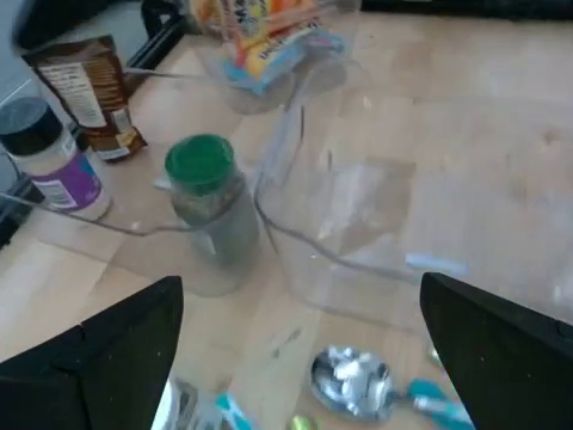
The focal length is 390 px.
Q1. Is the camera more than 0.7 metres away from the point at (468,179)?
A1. Nope

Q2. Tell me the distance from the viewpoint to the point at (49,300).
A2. 0.305 metres

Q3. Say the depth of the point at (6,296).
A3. 0.309 metres

